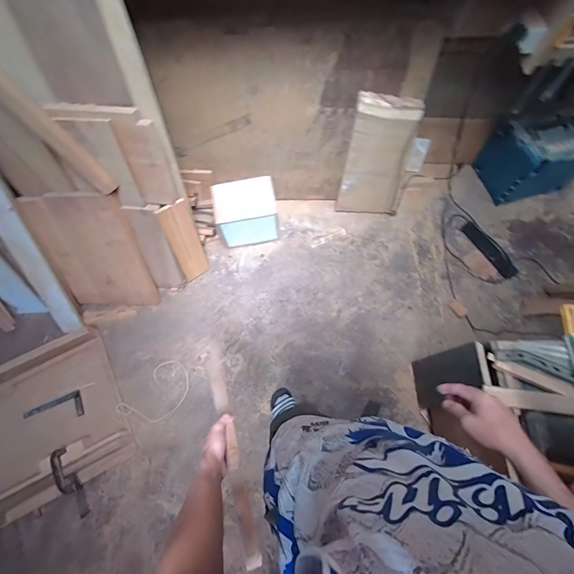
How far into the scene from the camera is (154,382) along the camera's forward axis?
1.486 metres

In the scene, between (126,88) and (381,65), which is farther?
(381,65)

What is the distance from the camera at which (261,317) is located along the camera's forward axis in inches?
63.19

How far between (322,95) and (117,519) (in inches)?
78.98

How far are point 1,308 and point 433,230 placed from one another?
7.909ft

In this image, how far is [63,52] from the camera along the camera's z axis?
3.206 feet

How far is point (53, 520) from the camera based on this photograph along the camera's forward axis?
4.388 ft

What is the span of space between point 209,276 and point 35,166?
868 mm

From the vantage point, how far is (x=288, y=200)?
1.806m

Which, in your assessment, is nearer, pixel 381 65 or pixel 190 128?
pixel 381 65

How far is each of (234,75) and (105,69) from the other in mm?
498

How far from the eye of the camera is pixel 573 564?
7.53 inches

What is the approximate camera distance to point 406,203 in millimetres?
1844

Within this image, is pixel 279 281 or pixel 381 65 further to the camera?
pixel 279 281

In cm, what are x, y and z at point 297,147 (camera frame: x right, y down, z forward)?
(5.4, -71.2, 157.6)

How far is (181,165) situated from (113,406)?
1236 millimetres

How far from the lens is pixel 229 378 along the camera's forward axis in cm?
148.7

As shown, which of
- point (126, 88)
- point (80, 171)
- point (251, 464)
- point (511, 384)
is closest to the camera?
point (511, 384)

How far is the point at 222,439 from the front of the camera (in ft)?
1.902

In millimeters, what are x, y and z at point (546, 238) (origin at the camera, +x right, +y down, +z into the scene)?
(1542, -287, 1838)

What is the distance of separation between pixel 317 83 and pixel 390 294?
105.0cm

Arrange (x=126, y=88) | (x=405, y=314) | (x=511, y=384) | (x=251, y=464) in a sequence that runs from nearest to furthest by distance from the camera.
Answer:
(x=511, y=384)
(x=126, y=88)
(x=251, y=464)
(x=405, y=314)

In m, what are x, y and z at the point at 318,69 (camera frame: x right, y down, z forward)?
(0.130, -0.899, 1.278)
